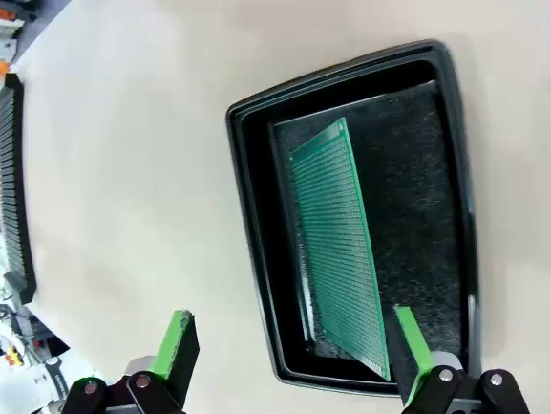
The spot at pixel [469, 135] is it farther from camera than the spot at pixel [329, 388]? No.
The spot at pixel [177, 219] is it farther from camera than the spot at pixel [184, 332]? Yes.
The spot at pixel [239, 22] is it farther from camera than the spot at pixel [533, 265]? Yes.
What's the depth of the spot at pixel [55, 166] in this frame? Roughly 0.454 meters.
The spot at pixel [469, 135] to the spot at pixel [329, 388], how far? Roughly 0.173 meters.
